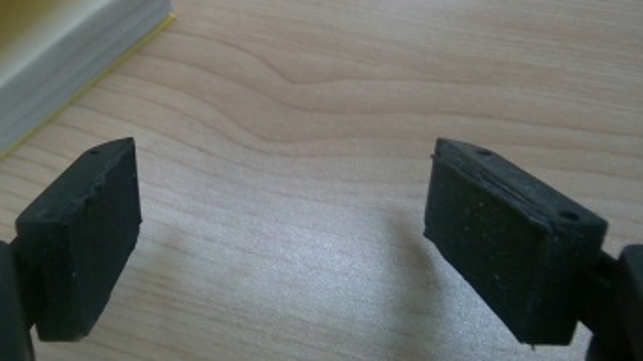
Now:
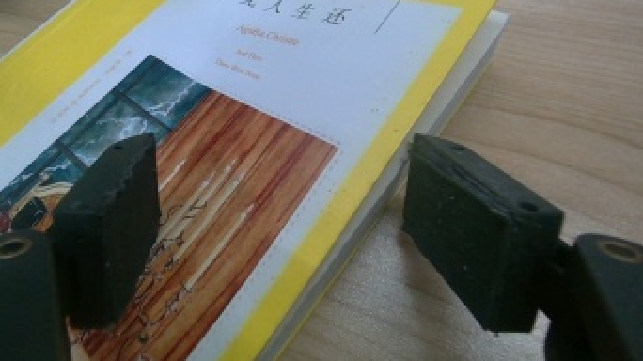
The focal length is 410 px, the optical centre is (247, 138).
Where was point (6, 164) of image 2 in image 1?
out of view
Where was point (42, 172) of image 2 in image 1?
out of view
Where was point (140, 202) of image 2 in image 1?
on the gripper
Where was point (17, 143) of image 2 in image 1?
out of view
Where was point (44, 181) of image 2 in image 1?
out of view
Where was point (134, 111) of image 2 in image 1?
out of view
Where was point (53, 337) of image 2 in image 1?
on the gripper
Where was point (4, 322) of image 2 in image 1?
on the gripper
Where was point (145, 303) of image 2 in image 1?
out of view
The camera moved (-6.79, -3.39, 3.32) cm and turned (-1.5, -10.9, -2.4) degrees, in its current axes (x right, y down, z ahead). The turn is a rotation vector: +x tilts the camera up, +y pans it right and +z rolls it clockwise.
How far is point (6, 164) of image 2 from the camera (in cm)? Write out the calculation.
In image 1: out of view, so can't triangulate
Estimated depth ≈ 11.6 cm
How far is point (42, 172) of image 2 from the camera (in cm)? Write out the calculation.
In image 1: out of view, so can't triangulate
Estimated depth ≈ 10.9 cm
